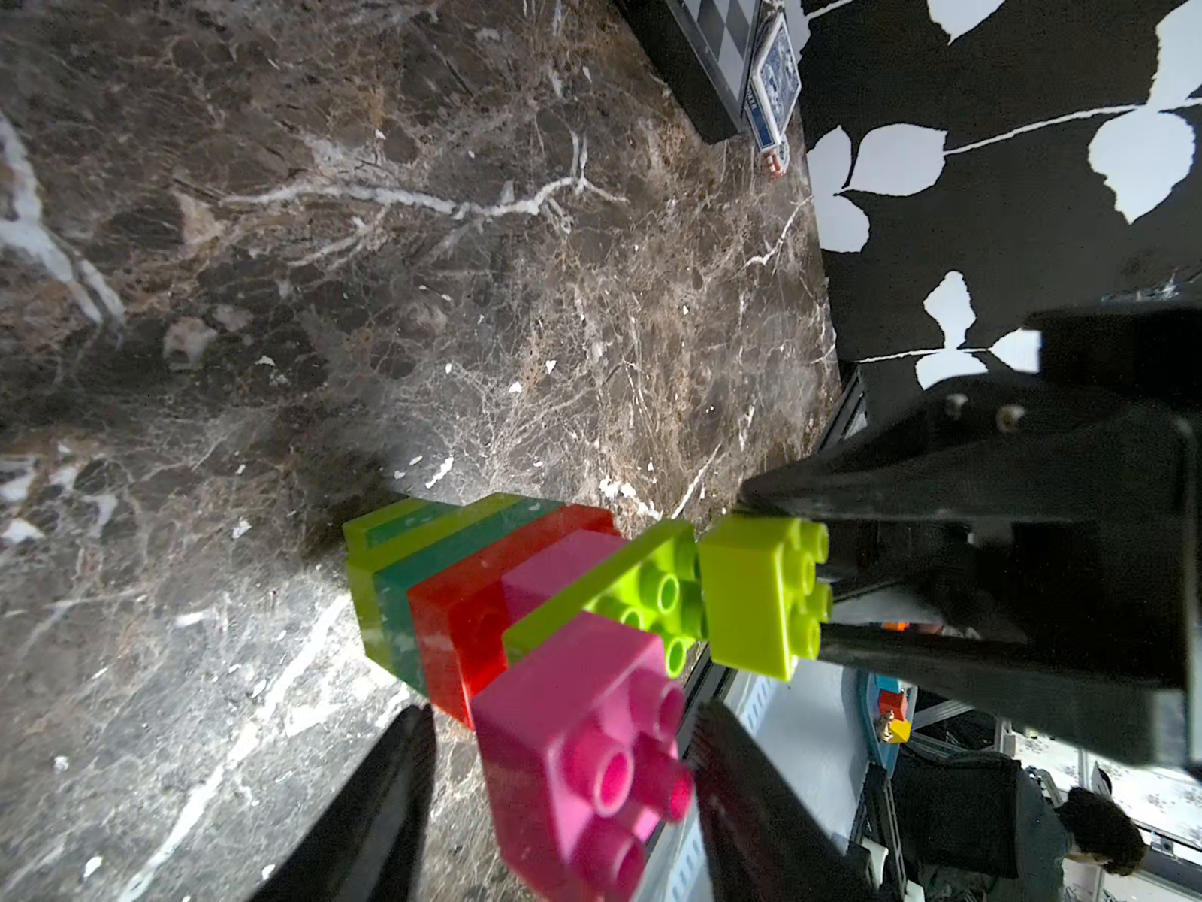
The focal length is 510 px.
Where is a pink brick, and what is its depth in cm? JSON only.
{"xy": [575, 718], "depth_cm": 7.6}
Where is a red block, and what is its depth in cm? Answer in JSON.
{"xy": [460, 612], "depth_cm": 12.2}
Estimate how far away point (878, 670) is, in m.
0.129
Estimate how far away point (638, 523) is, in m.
0.336
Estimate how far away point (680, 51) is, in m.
0.328
